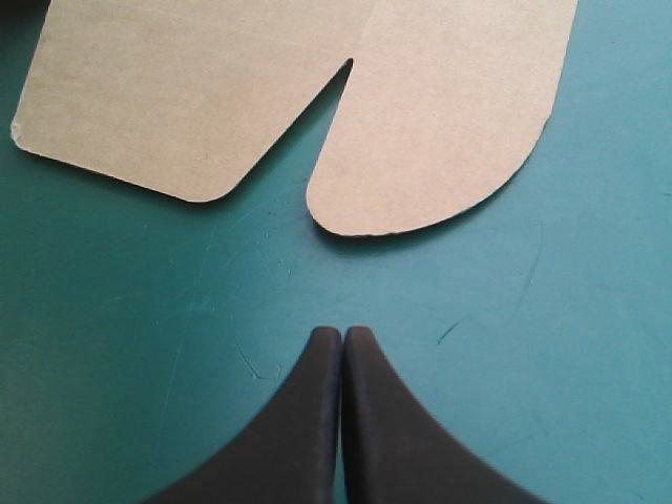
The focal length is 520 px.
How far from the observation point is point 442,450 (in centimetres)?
7.2

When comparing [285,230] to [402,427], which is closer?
[402,427]

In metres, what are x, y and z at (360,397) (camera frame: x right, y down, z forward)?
(0.004, 0.029, 0.087)

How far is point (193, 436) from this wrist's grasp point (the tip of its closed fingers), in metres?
0.105

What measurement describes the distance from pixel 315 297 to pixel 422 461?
149 millimetres

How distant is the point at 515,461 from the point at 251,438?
13.8 cm

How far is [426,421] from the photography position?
0.081 m

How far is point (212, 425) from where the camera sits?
0.653 feet

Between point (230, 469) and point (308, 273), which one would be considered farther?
point (308, 273)

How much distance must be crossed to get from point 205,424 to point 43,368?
74mm

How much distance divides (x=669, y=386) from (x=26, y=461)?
0.786 ft

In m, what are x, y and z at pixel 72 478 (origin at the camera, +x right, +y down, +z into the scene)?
(-0.099, 0.094, 0.197)

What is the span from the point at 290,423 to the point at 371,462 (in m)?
0.015

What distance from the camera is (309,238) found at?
22.7 cm

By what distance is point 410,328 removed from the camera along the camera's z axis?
0.669ft

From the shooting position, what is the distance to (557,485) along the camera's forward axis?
7.01 inches

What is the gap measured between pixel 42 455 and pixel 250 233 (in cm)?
11.7

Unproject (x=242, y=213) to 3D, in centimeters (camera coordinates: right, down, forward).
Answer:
(-4.2, -0.6, 23.5)

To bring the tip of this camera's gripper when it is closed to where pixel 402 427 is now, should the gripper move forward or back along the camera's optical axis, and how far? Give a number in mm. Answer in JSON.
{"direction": "back", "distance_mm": 44}

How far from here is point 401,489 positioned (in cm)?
6.1

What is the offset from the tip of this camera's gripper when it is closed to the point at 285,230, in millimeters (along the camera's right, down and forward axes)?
(-23, -31, 107)

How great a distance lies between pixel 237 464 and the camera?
6.7 centimetres

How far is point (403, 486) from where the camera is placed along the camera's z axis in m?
0.062

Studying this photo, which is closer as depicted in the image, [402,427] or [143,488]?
[402,427]
